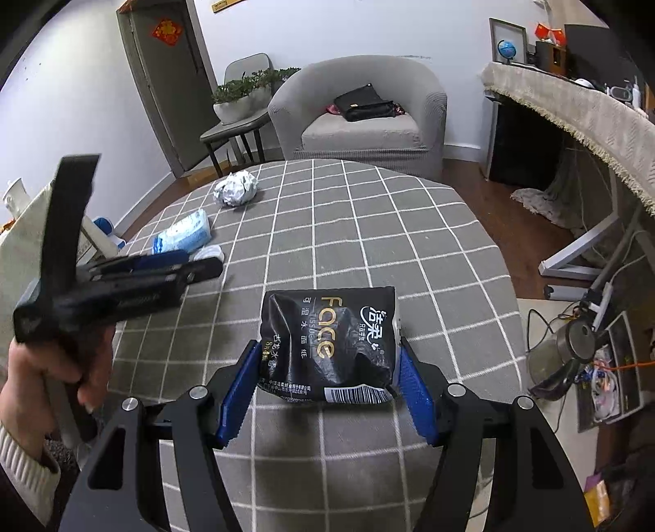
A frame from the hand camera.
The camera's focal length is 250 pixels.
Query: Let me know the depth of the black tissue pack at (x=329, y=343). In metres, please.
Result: It's 0.11 metres away.
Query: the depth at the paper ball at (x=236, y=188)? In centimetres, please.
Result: Estimated at 27 centimetres.
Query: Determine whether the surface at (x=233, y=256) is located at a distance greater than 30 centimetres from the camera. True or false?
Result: False.
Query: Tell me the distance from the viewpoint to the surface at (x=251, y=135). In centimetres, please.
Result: Roughly 157 centimetres.
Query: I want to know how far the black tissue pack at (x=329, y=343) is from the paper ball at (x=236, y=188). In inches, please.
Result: roughly 9 inches
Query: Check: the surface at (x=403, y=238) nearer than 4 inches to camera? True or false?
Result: False.
